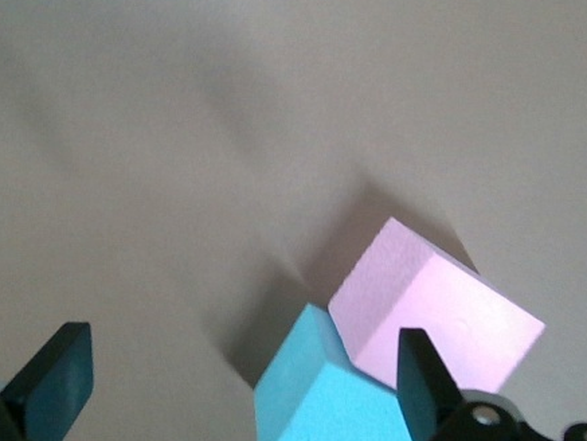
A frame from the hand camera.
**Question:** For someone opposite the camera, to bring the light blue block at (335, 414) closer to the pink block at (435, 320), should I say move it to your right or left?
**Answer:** Left.

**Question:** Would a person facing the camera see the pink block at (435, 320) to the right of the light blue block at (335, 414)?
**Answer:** No.

